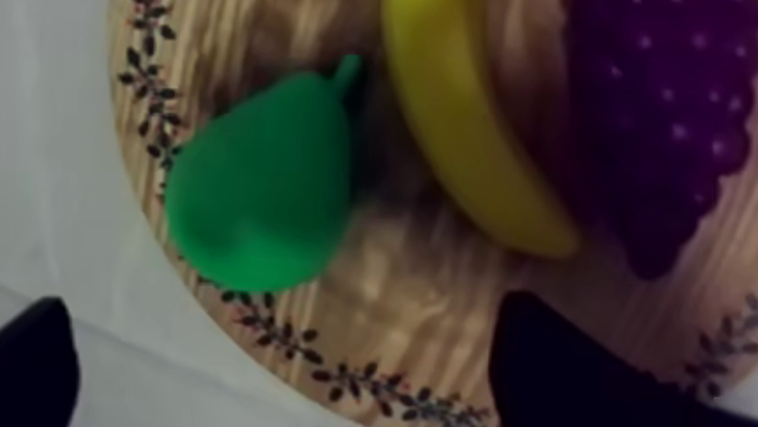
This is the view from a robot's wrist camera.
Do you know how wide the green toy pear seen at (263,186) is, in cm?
6.2 cm
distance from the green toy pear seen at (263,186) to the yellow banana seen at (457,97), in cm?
Straight line: 6.8 cm.
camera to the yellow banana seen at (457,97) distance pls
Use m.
I'd say 0.213 m.
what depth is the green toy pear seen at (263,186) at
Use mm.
I'd say 223 mm.
